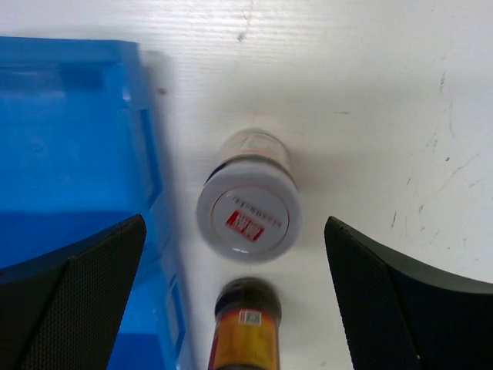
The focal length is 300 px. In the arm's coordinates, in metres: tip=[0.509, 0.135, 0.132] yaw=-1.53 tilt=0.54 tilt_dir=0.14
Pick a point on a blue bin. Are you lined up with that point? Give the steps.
Blue bin: at (79, 163)
Where the gripper would land: (237, 206)
Offset right in the image ≈ -0.147 m
Offset up in the image ≈ -0.003 m
Image right, in the arm's axes = (cos(yaw), sin(yaw)) = (cos(-1.53), sin(-1.53)) = (0.041, -0.999)
Image up, in the arm's axes = (-sin(yaw), cos(yaw)) = (0.999, 0.041)
Move = offset right * image right + offset up * image up = -0.147 * (0.041, -0.999) + (-0.003) * (0.999, 0.041) = (-0.009, 0.147) m
Target = tip + move = (0.509, 0.135) + (-0.009, 0.147) = (0.500, 0.282) m
Length of the move = sqrt((-0.009)^2 + 0.147^2) = 0.147 m
Lined up (within 0.02 m)? 0.147 >= 0.02, so no
